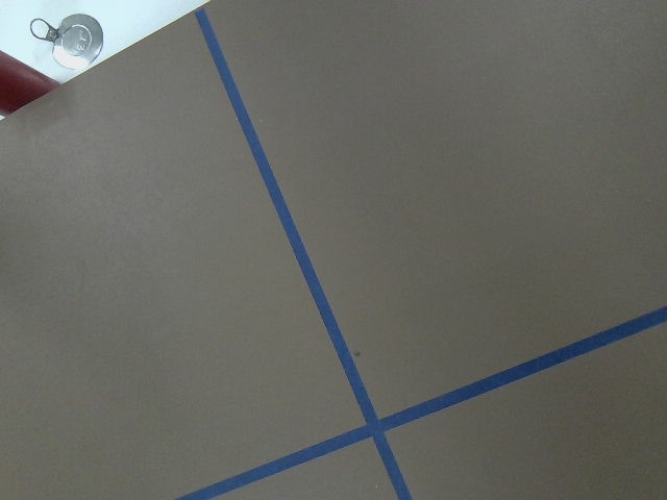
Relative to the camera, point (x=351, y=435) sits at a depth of 39.1 centimeters.
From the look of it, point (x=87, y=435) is 43.4 centimeters from the camera.
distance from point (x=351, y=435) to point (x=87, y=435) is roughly 24.1 centimeters
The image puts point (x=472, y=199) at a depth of 38.7 centimeters.
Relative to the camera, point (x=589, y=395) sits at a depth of 36.2 centimeters.
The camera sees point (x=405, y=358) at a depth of 38.8 centimeters.
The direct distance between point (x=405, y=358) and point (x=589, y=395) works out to 13.8 centimeters.
